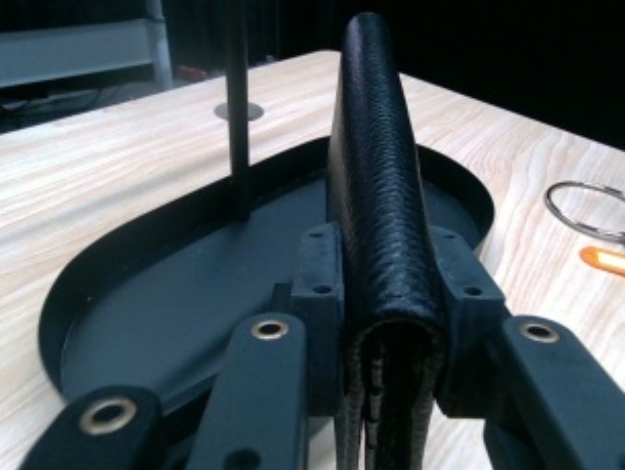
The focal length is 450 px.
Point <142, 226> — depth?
Approx. 26.3cm.

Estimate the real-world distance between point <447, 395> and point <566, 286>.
Approx. 25.3cm.

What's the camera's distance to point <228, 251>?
Approx. 28.8cm.

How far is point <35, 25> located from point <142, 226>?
Approx. 170.7cm.

